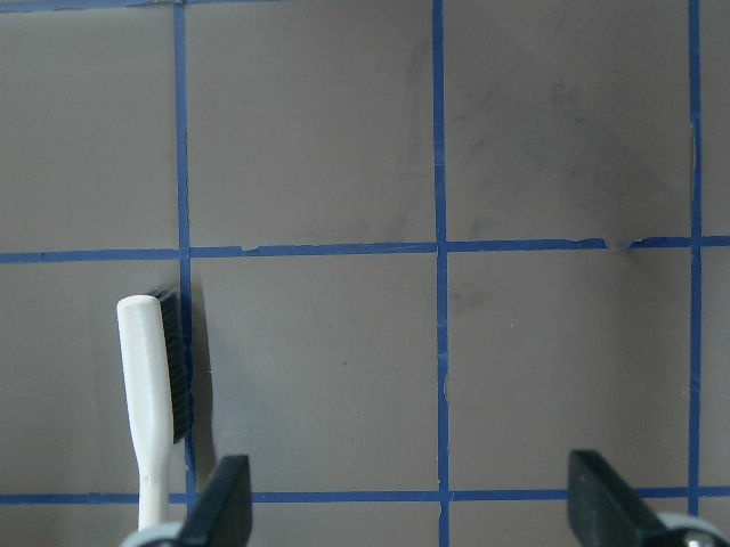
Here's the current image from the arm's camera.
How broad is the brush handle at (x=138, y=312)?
Width-wise, the brush handle at (x=138, y=312) comes in at 0.036 metres.
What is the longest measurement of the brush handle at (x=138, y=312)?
The estimate for the length of the brush handle at (x=138, y=312) is 0.195 metres.
